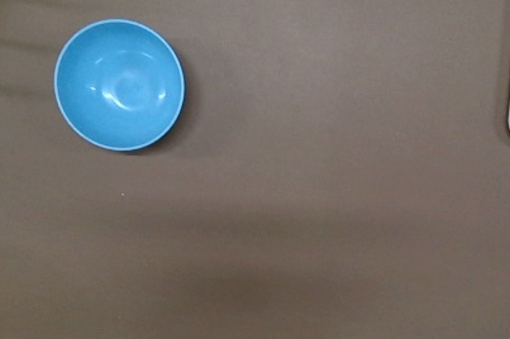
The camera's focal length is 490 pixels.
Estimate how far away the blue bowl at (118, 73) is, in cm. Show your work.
Physical size ≈ 13.5 cm
Edge pixels: (119, 19), (119, 149)
Size in pixels = 149 − 19 = 130 px
Depth = focal length × physical size ÷ size in pixels = 490 × 13.5 ÷ 130 = 50.9 cm
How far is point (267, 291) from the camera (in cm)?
59.8
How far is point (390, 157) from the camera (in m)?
0.579
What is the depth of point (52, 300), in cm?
59.1
